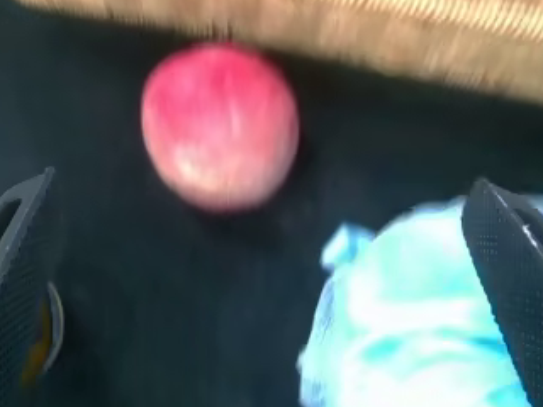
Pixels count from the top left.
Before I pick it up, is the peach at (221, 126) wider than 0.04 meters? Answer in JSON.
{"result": true}

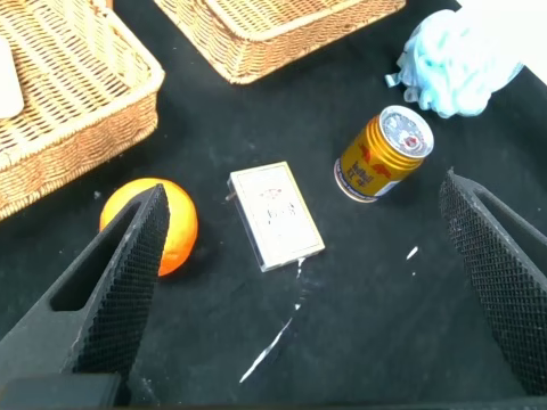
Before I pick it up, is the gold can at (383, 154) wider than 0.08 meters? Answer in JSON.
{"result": false}

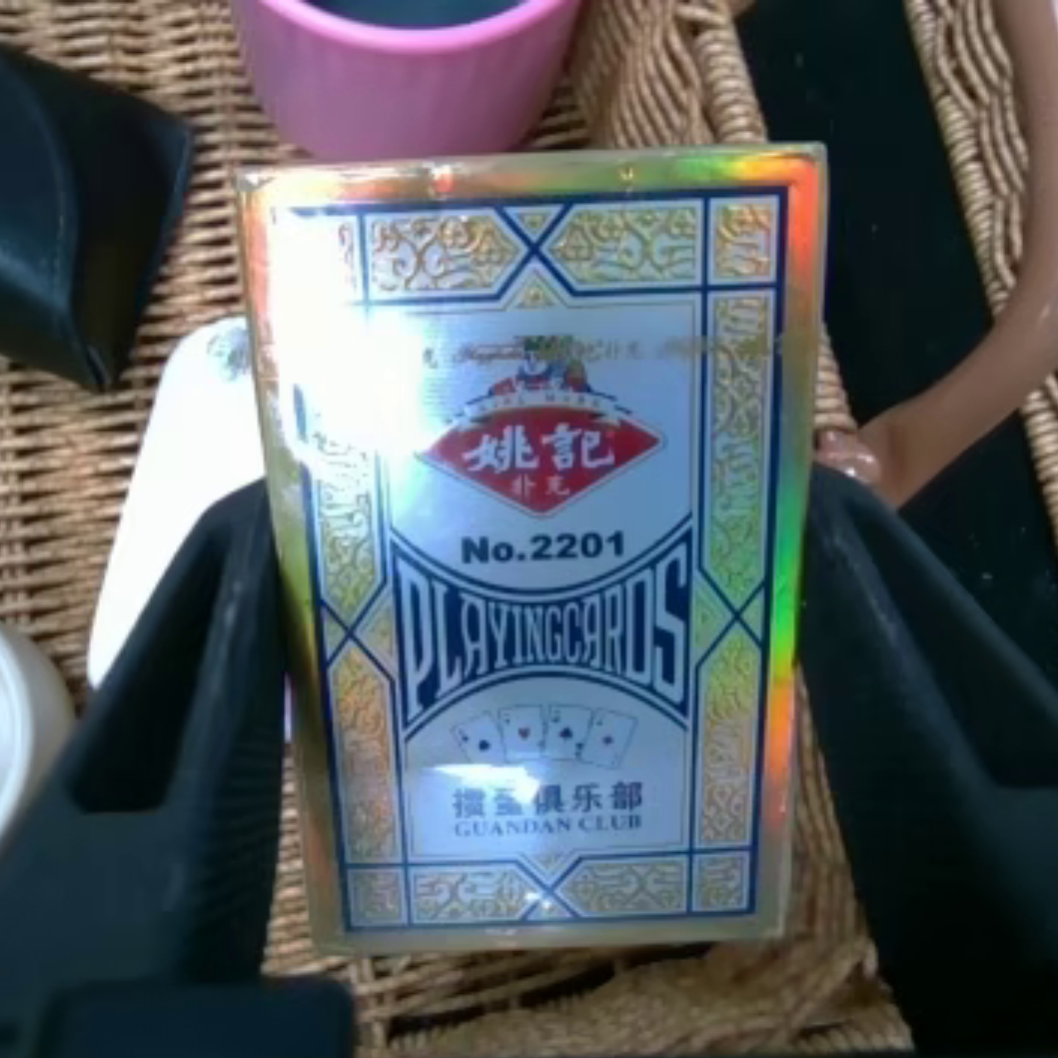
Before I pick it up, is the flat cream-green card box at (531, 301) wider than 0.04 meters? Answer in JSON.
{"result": true}

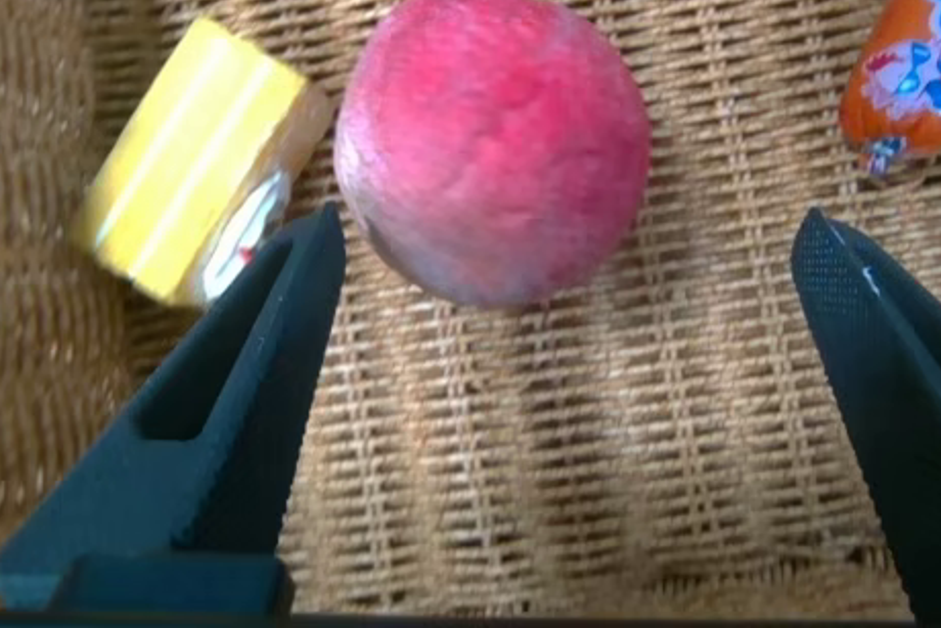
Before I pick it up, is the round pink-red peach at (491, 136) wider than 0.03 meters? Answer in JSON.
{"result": true}

